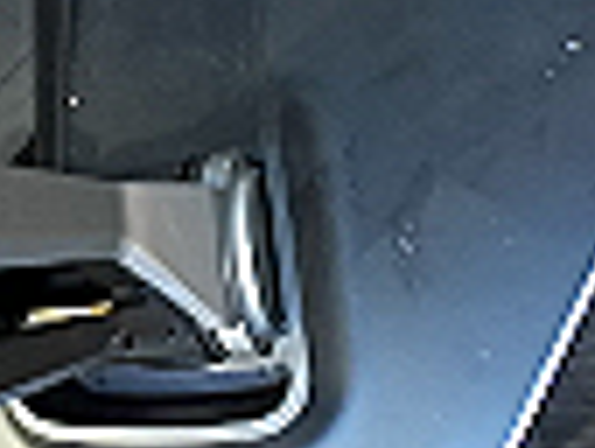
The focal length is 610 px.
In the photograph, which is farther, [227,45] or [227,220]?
[227,45]

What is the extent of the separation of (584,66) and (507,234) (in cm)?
11.1

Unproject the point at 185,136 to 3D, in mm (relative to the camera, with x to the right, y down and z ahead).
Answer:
(-86, -67, 462)

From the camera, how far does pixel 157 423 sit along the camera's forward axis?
0.392 m

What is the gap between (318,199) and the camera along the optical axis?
412mm

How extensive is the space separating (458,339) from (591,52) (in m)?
0.189

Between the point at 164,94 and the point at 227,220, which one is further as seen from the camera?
the point at 164,94

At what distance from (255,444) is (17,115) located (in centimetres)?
31.1

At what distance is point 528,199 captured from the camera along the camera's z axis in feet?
1.286

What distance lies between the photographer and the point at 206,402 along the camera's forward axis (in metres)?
0.412

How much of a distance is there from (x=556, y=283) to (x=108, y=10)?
1.298 ft

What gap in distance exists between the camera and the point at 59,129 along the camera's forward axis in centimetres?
47.9

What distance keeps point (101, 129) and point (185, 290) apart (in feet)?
0.787

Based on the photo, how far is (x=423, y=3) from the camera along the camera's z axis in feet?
1.370

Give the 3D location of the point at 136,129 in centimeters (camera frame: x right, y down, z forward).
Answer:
(-12.8, -7.5, 47.1)

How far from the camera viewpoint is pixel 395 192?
1.327 feet

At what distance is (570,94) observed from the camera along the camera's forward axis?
0.396 metres

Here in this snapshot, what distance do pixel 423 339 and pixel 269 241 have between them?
0.110m

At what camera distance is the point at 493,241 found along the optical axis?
39.2 centimetres

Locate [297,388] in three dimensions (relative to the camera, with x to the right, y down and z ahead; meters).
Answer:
(-0.001, 0.100, 0.378)
